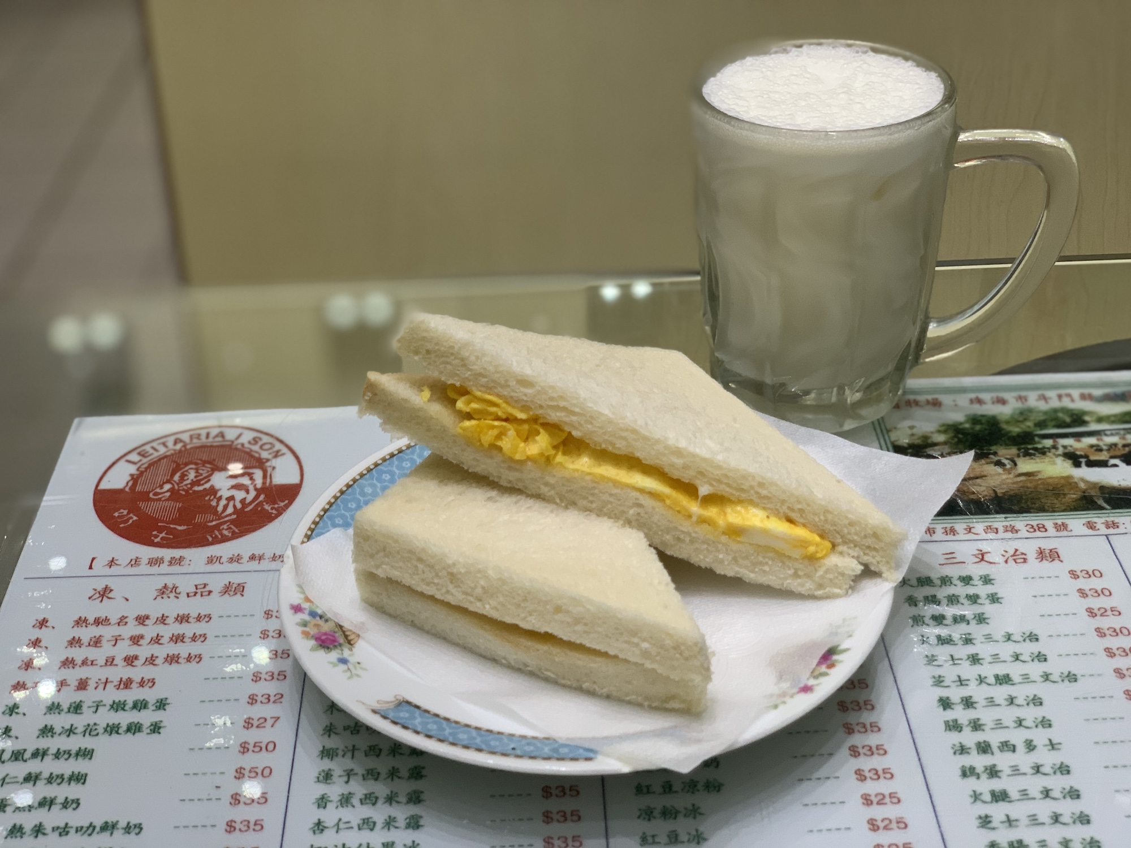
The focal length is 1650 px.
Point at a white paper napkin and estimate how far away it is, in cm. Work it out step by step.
Position in the image: (721, 611)
Edges: (399, 668), (908, 561)
Size in the image = √((908 - 399)² + (668 - 561)²) = 520 px
Actual size ≈ 14.2 cm
Depth = focal length · actual size / size in the image = 1650 · 14.2 / 520 = 45.1 cm
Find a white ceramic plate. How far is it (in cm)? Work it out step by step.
Position in the image: (447, 734)
Edges: (284, 616), (795, 720)
Size in the image = √((795 - 284)² + (720 - 616)²) = 521 px
Actual size ≈ 13.7 cm
Depth = focal length · actual size / size in the image = 1650 · 13.7 / 521 = 43.4 cm
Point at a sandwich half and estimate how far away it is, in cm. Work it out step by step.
Position in the image: (632, 450)
Edges: (397, 346), (890, 554)
Size in the image = √((890 - 397)² + (554 - 346)²) = 535 px
Actual size ≈ 15.7 cm
Depth = focal length · actual size / size in the image = 1650 · 15.7 / 535 = 48.4 cm
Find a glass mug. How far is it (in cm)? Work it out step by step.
Position in the image: (848, 250)
Edges: (706, 324), (1058, 138)
Size in the image = √((1058 - 706)² + (324 - 138)²) = 398 px
Actual size ≈ 12.7 cm
Depth = focal length · actual size / size in the image = 1650 · 12.7 / 398 = 52.7 cm
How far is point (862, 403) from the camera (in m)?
0.55
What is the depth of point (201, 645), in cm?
47.5
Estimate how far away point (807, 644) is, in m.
0.44
